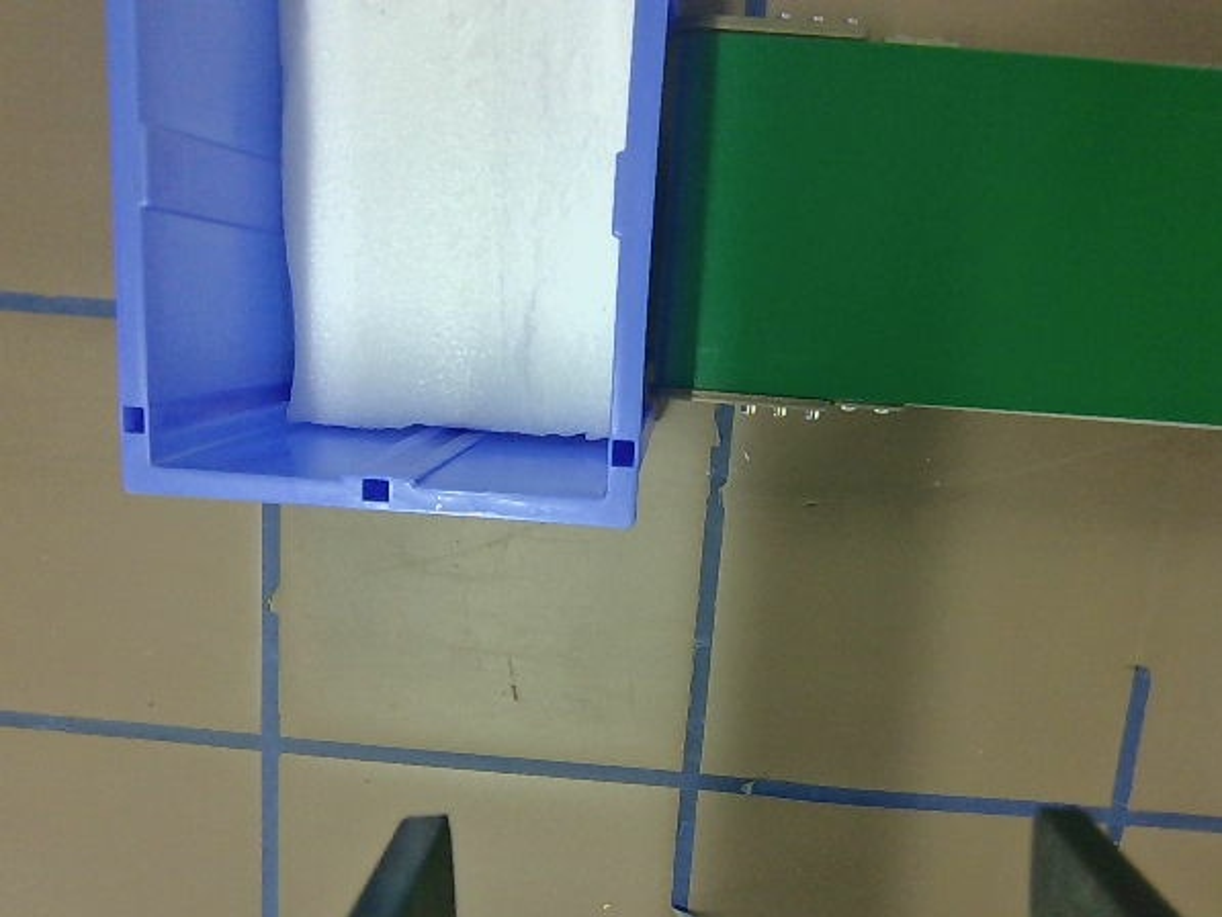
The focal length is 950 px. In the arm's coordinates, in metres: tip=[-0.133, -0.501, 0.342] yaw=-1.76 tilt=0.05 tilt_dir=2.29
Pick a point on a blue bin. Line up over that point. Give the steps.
Blue bin: pixel (207, 336)
Where the gripper would land: (706, 504)
Offset right in the picture ≈ -0.211 m
Offset up in the picture ≈ 0.091 m
Picture right, in the arm's axes = (cos(yaw), sin(yaw)) = (cos(-1.76), sin(-1.76)) = (-0.188, -0.982)
Picture up, in the arm's axes = (-sin(yaw), cos(yaw)) = (0.982, -0.188)
Move = offset right × picture right + offset up × picture up = -0.211 × (-0.188, -0.982) + 0.091 × (0.982, -0.188) = (0.129, 0.190) m
Target = tip + move = (-0.133, -0.501) + (0.129, 0.190) = (-0.004, -0.311) m
Distance to move = √(0.129² + 0.190²) = 0.230 m
Lined up before the move (within 0.02 m)? 0.230 ≥ 0.02, so no
